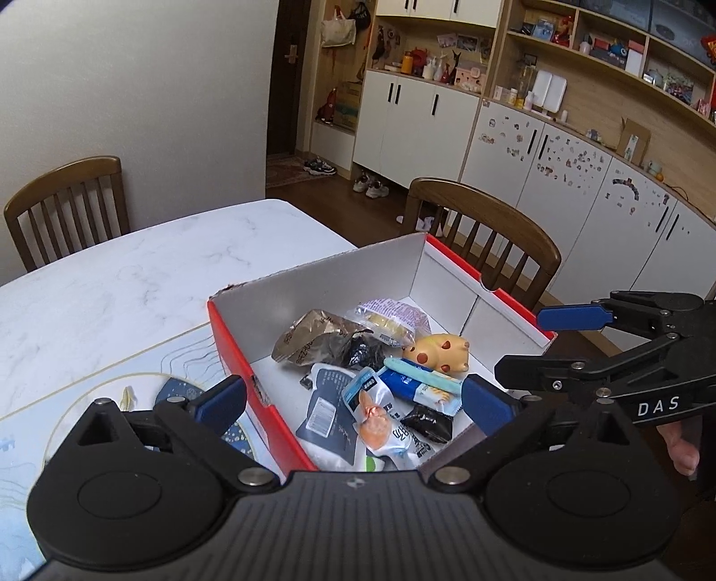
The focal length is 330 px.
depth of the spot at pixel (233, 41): 34.1 inches
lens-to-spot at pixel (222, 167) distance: 46.3 inches
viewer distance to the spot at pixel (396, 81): 77.5 inches
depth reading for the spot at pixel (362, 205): 96.5 inches
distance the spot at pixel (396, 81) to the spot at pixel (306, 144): 48.9 inches
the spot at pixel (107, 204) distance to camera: 35.2 inches
